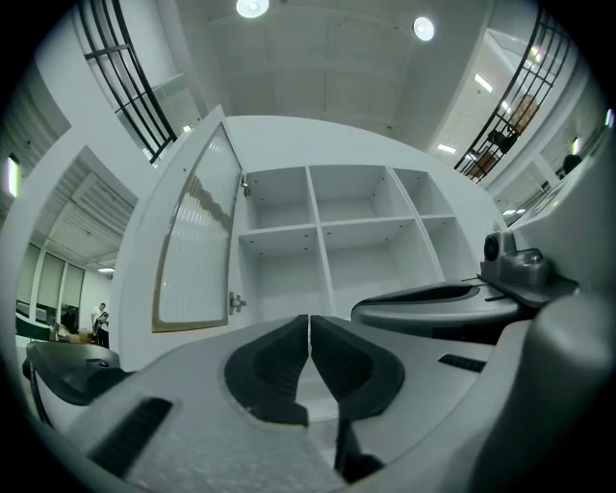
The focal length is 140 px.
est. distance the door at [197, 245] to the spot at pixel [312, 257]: 48.9 centimeters.
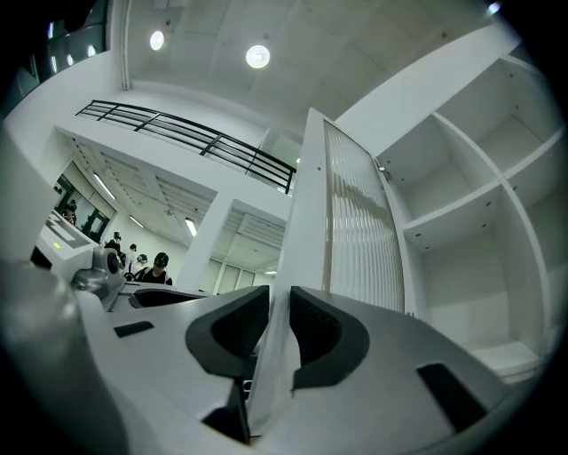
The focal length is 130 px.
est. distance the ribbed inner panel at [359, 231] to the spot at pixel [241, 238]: 291.5 centimeters.
